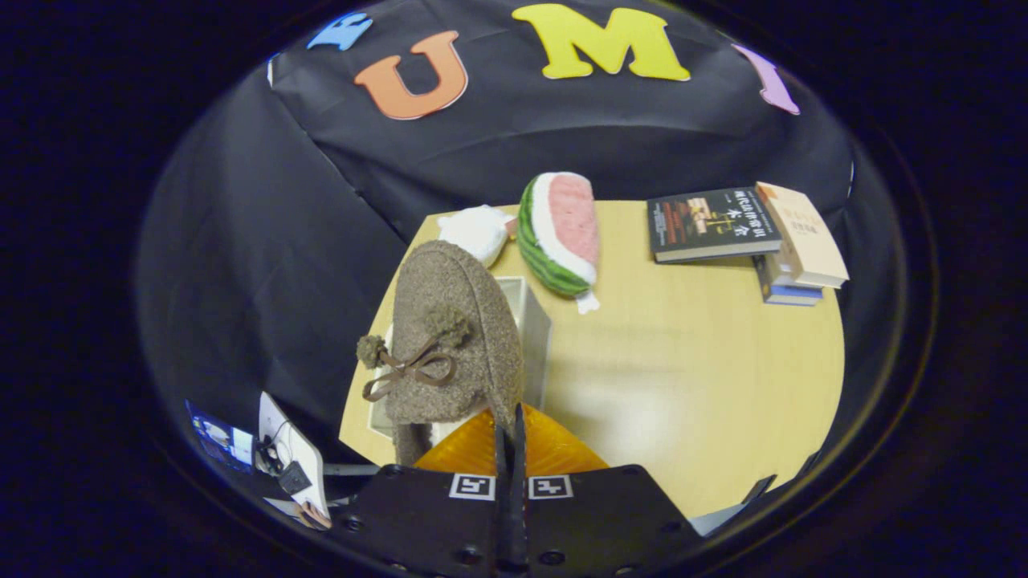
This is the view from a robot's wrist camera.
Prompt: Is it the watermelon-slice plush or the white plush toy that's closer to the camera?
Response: watermelon-slice plush

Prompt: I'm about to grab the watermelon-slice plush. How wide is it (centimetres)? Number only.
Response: 13.7

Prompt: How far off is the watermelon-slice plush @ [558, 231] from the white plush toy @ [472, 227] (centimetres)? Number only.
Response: 18.8

